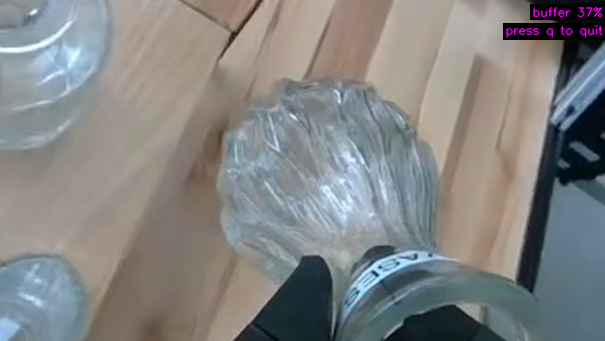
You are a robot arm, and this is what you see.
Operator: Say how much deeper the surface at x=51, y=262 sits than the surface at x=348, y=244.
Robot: 7.5 centimetres.
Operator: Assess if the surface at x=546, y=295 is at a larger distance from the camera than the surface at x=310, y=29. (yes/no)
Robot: yes
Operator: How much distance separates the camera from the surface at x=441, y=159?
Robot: Approximately 42.1 centimetres.
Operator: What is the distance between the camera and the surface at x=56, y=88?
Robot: Roughly 19.4 centimetres.
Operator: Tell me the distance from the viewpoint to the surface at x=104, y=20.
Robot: Maybe 21.0 centimetres.
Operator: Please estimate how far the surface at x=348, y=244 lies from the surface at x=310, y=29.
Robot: It comes to 30.5 centimetres.
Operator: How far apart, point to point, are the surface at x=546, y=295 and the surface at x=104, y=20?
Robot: Roughly 170.1 centimetres in a straight line.
